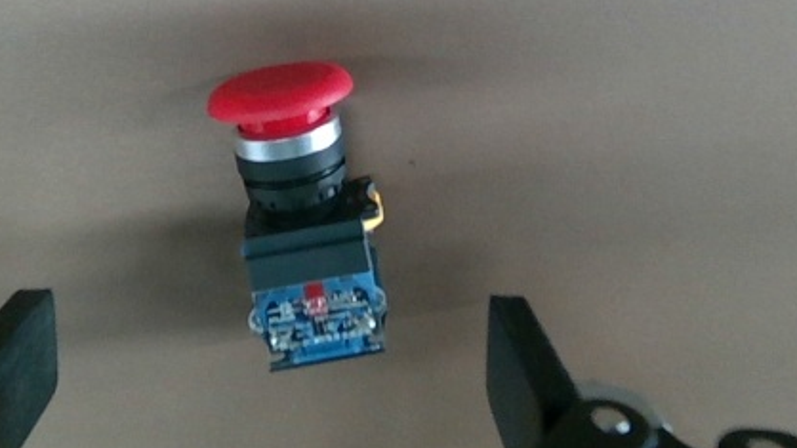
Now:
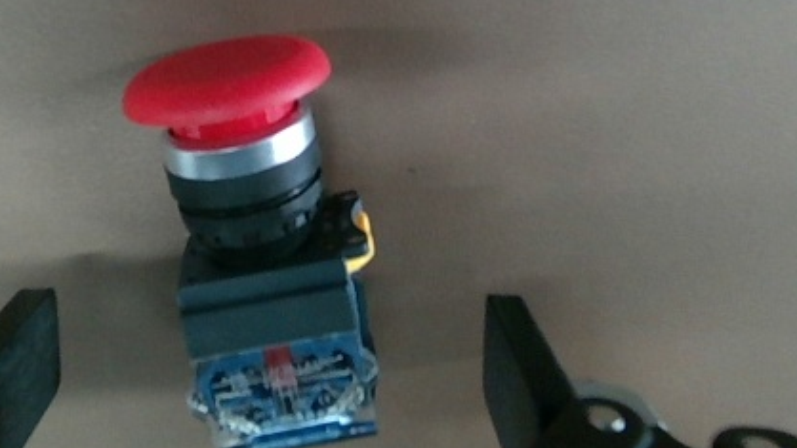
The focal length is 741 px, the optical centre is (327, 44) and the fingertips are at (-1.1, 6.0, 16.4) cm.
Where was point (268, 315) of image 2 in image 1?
[307, 260]
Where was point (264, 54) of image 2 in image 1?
[307, 74]
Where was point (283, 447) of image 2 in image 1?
[317, 360]
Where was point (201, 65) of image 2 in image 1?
[261, 81]
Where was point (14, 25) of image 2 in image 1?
[122, 54]
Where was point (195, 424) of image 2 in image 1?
[256, 342]
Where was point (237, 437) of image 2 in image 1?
[283, 352]
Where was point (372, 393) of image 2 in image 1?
[382, 321]
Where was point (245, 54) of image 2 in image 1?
[293, 74]
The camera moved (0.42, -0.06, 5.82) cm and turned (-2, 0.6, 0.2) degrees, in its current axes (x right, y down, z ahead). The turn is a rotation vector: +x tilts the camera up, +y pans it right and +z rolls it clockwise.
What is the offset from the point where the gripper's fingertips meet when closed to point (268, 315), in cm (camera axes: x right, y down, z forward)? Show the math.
In image 1: (307, 260)
Lens distortion: small
Corrected for the turn = (307, 260) rotated by (2, -0.6, -0.2) degrees = (300, 232)
Shift in y = 232 - 315 = -83 px
Pixels from centre = 232 - 44 = 188 px
Depth = (focal length · move down - pixels from centre · move ahead) / shift = (741 · (-0.06) - 188 · 5.82) / (-83) = (-44.46 - 1094.16) / (-83) = -1138.62 / (-83) = 13.7 cm
Right of the camera = (x - centre x) · depth / focal length = (268 - 327) · 13.7 / 741 = -1.1 cm
Down from the camera = (y - centre y) · depth / focal length = (315 - 44) · 13.7 / 741 = 5.0 cm
From the fingertips = (right, down, depth) - fingertips = (-1.1, 5.0, 13.7) - (-1.1, 6.0, 16.4) = (0.0, -1.0, -2.7) cm
Between the fingers? maybe
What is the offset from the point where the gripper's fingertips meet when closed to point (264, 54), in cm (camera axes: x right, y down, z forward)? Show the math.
In image 1: (307, 74)
Lens distortion: small
Corrected for the turn = (307, 74) rotated by (2, -0.6, -0.2) degrees = (299, 48)
Shift in x = 299 - 264 = 35 px
Pixels from centre = 299 - 327 = -28 px
Depth = (focal length · move right - pixels from centre · move ahead) / shift = (741 · 0.42 - (-28) · 5.82) / 35 = (311.22 - (-162.96)) / 35 = 474.18 / 35 = 13.5 cm
Right of the camera = (x - centre x) · depth / focal length = (264 - 327) · 13.5 / 741 = -1.1 cm
Down from the camera = (y - centre y) · depth / focal length = (54 - 44) · 13.5 / 741 = 0.2 cm
From the fingertips = (right, down, depth) - fingertips = (-1.1, 0.2, 13.5) - (-1.1, 6.0, 16.4) = (0.0, -5.8, -2.9) cm
Between the fingers? no
